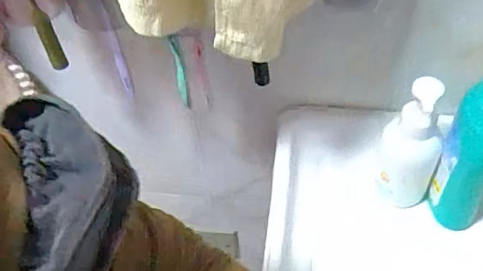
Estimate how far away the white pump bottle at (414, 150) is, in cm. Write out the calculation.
Edge pixels: (433, 76), (394, 205)
True span ≈ 17.2 cm
Span in pixels = √((433 − 394)² + (205 − 76)²) = 135 px
Focal length ≈ 480 px
Depth = focal length × true span / span in pixels = 480 × 17.2 / 135 = 61.2 cm
